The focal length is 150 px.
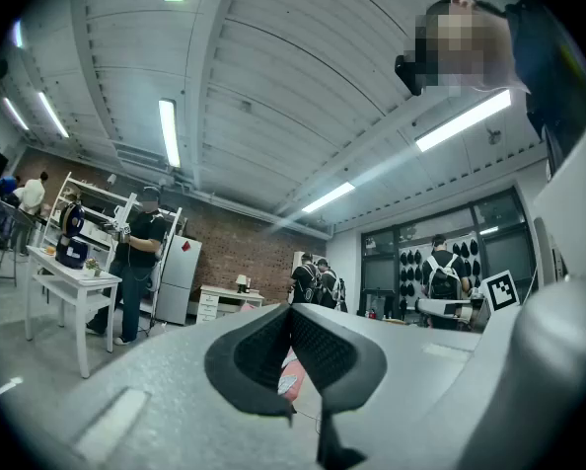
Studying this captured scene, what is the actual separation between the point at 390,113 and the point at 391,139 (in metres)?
0.390

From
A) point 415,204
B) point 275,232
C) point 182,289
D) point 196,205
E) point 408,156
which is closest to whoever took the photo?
point 408,156

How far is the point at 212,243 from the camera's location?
9.890 feet

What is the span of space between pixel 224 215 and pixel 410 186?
393.0 centimetres

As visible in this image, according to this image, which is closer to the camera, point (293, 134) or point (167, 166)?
point (293, 134)

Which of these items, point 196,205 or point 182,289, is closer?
point 182,289

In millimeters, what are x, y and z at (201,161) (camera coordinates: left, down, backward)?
(1621, -1299, -2215)

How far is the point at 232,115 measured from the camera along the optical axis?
146.0cm

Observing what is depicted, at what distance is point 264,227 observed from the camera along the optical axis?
3.740 m

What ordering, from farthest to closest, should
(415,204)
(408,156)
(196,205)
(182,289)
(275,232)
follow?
1. (275,232)
2. (196,205)
3. (415,204)
4. (182,289)
5. (408,156)

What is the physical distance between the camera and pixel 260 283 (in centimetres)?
339.7

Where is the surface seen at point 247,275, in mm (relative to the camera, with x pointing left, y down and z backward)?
(1046, 946, -3270)

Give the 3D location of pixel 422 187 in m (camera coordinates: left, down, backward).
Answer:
(-2.436, -0.870, -2.199)

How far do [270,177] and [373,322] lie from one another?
2.817 meters

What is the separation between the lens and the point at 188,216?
9.316 ft

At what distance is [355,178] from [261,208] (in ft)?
8.171

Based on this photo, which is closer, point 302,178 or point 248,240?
point 302,178

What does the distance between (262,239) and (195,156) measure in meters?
2.330

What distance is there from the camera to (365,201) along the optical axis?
3022mm

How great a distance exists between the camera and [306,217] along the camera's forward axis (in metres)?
4.063

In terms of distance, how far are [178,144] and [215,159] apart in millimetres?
794

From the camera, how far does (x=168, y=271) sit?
2000 millimetres

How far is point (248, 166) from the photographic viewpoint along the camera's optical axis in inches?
93.91
